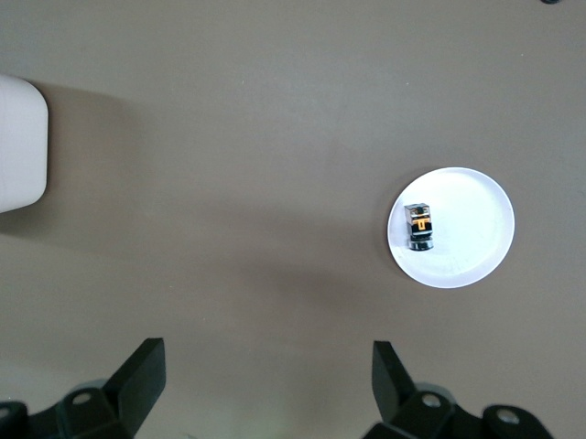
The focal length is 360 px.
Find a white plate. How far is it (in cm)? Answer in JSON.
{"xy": [471, 209], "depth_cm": 53.4}
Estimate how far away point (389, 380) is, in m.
0.119
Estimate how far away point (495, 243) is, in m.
0.538
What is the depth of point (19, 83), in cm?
50.4
